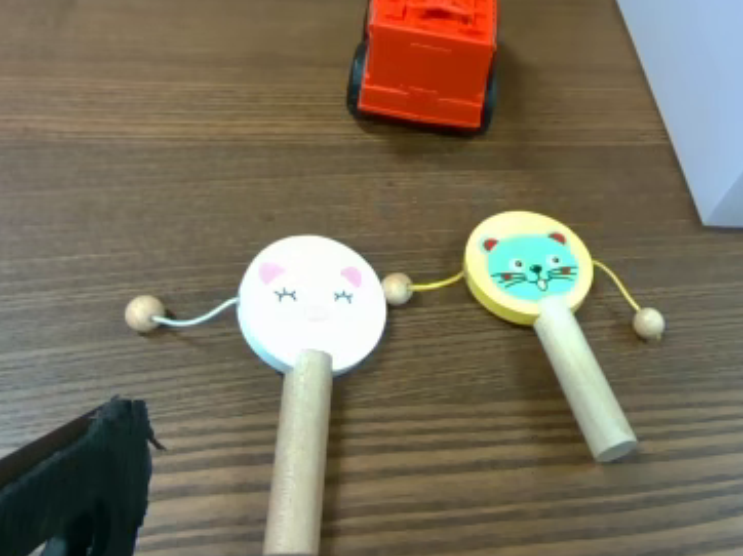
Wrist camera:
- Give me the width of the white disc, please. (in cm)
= 4.8
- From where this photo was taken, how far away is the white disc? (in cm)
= 22.3
